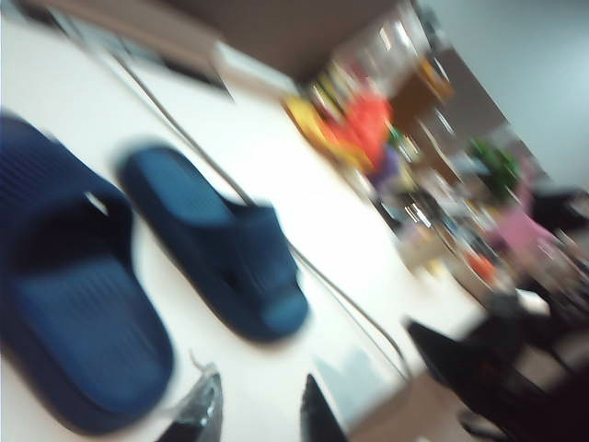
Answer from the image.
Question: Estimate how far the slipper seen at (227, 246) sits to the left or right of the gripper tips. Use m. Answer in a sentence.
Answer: The lateral shift required before the jaws line up with the slipper seen at (227, 246) is 0.065 metres to the left.

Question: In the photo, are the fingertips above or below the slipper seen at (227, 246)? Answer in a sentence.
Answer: In the photo, the fingertips are below the slipper seen at (227, 246).

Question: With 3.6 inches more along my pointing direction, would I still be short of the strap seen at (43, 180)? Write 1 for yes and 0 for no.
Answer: 1

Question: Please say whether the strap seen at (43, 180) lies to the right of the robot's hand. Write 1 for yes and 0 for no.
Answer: 0

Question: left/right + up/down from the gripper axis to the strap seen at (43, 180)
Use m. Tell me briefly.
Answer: Shift 0.166 metres to the left and 0.032 metres down.

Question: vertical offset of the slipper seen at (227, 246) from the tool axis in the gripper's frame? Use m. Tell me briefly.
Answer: Move the gripper 0.135 metres down.

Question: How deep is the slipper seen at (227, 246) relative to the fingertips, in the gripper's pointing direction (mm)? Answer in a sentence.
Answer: Moving straight along its axis, the tool tip reaches the level of the slipper seen at (227, 246) after 274 millimetres.

